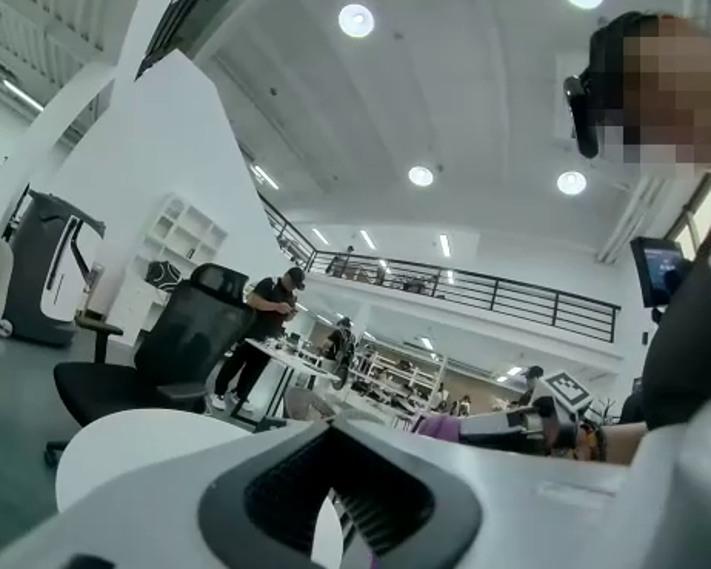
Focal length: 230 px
Is point (243, 329) or point (467, 157) the nearer one?
(A) point (467, 157) (B) point (243, 329)
Answer: (B) point (243, 329)
Tell me the distance between point (217, 182) and point (243, 329).
(A) 492cm (B) 288cm (C) 168cm
Answer: (B) 288cm
what is distance of point (280, 120) to the camera
(A) 499cm (B) 66cm (C) 129cm (D) 254cm
Answer: (A) 499cm
I want to know how far point (217, 182) is from the camera.
(A) 134cm (B) 288cm (C) 62cm (D) 29cm
Answer: (B) 288cm
